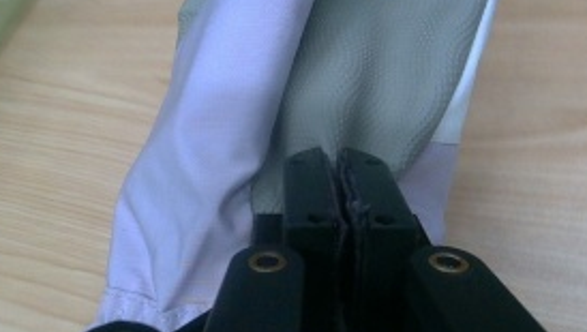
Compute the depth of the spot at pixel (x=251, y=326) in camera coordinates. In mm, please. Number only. 58
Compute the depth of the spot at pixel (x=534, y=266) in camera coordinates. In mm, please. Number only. 155
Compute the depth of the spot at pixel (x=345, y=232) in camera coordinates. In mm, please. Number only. 85
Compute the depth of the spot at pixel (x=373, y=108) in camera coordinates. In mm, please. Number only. 127
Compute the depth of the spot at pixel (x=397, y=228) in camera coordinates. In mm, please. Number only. 75
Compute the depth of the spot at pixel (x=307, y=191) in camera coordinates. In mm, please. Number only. 89
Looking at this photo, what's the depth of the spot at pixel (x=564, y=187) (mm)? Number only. 167
